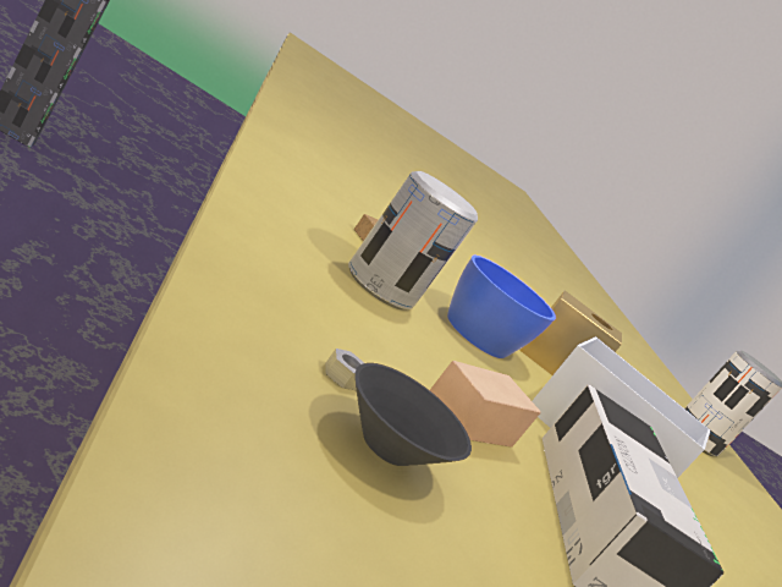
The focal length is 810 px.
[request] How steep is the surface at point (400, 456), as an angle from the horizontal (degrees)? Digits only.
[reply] 49
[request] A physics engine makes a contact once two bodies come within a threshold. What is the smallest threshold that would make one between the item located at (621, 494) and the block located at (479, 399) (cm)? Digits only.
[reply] 3.5
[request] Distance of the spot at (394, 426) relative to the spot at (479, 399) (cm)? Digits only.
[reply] 7.9
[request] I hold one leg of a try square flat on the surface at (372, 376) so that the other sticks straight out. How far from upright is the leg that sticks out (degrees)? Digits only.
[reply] 51
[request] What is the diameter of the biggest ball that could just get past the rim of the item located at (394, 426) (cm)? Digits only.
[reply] 8.1
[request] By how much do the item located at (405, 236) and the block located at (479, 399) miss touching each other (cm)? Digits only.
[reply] 13.1
